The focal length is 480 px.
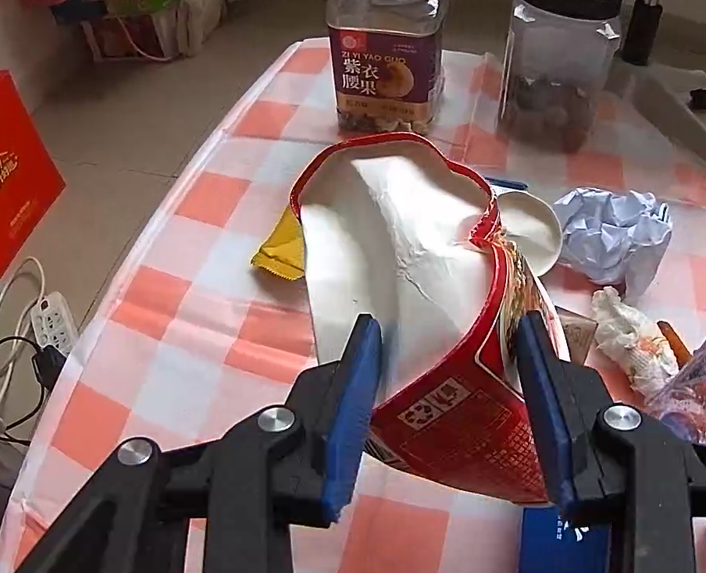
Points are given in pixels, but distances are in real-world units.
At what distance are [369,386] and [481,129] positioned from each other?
1.241 ft

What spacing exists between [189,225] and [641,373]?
1.204ft

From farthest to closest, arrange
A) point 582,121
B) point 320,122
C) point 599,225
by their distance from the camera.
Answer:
point 320,122, point 582,121, point 599,225

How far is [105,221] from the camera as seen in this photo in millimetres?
798

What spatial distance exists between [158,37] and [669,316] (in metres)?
1.242

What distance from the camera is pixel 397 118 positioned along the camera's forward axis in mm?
420

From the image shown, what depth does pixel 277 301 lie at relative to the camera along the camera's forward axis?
1.153 ft

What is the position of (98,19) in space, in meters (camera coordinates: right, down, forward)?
(-0.723, -0.655, 1.014)

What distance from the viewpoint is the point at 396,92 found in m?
0.392

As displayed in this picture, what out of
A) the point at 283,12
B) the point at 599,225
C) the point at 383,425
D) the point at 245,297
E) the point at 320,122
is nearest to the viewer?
the point at 383,425

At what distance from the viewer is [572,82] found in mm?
354

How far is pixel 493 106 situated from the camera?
446 mm

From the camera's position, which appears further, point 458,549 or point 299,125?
point 299,125

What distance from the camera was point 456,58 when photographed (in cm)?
50.6

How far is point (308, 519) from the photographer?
0.073 m

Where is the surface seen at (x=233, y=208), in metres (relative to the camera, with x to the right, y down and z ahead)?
(-0.106, -0.065, 0.409)

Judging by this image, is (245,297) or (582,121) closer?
(245,297)

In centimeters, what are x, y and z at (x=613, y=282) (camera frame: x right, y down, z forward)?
(17.6, 0.1, 29.4)

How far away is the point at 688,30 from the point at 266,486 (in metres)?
1.420

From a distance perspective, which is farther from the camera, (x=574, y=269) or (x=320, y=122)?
(x=320, y=122)

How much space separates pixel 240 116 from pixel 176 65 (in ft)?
2.569

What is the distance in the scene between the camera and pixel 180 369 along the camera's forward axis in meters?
0.327

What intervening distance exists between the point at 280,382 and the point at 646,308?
266mm
